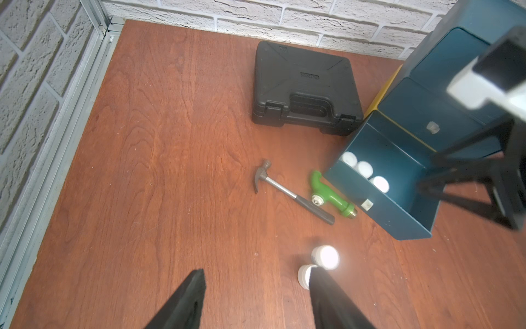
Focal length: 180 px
### Looking down from my wrist, is the drawer seen at (x=398, y=216) off to my left?
no

